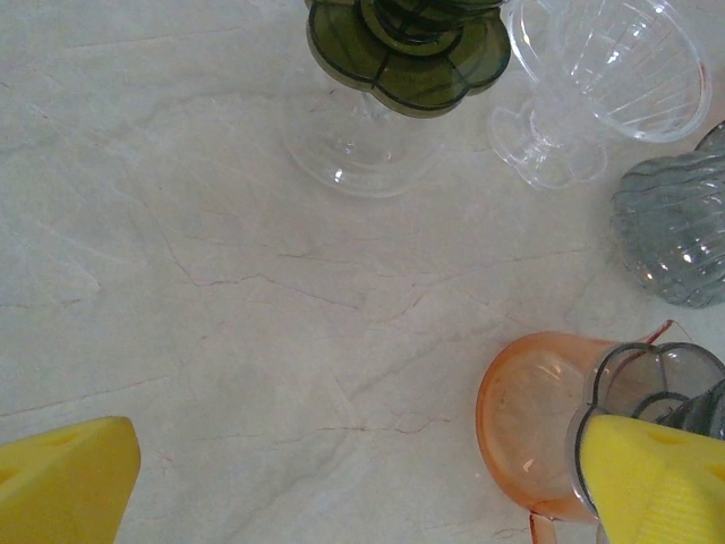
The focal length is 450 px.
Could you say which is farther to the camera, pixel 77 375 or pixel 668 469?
pixel 77 375

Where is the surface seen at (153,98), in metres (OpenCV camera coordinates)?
(-0.120, -0.104, 0.262)

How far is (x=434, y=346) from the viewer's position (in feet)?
0.871

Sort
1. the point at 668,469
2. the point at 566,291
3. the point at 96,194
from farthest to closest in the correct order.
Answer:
1. the point at 566,291
2. the point at 96,194
3. the point at 668,469

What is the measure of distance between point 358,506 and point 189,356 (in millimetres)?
119

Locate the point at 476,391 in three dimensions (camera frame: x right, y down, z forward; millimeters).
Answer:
(72, 70, 265)

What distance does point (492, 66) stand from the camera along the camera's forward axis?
19.7cm

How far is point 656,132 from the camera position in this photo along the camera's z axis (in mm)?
247

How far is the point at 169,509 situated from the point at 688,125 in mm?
340

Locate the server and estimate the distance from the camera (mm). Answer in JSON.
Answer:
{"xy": [527, 419], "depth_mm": 265}

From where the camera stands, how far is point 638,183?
296 millimetres

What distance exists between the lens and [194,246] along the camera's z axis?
0.247 metres

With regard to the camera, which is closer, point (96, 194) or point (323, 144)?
point (96, 194)

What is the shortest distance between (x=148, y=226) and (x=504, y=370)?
222 millimetres

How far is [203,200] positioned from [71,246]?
72 mm

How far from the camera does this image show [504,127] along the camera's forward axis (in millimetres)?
316

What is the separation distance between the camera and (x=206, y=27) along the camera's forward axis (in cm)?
28.1

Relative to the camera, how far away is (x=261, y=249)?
25.5 centimetres
